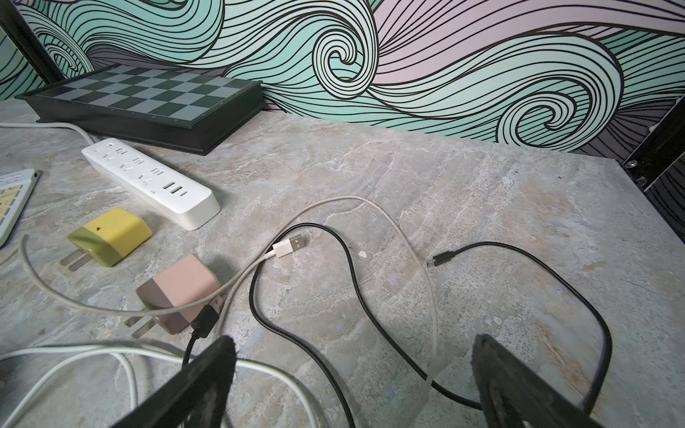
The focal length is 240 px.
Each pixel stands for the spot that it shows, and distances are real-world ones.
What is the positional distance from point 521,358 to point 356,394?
12.3 cm

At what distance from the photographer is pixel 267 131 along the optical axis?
401 mm

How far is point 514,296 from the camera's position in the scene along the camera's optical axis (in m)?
0.207

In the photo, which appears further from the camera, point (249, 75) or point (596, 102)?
point (249, 75)

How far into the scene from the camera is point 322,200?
0.285 m

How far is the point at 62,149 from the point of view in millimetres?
364

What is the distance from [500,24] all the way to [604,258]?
0.993 ft

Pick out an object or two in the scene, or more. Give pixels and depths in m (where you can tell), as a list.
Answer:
- pink charger (182, 293): 0.185 m
- strip (148, 181): 0.273 m
- black cable (356, 287)

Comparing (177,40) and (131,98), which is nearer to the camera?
(131,98)

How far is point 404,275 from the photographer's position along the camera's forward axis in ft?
0.726

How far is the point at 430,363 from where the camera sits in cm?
17.4

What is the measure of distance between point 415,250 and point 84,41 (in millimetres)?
781

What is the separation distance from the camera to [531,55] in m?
0.344

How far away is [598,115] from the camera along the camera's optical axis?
366 mm

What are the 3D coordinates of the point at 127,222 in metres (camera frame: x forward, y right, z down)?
(0.236, -0.218, 0.009)

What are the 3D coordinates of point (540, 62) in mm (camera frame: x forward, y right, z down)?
(346, 276, -201)

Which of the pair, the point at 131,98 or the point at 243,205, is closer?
the point at 243,205

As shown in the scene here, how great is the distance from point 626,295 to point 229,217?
38.5cm
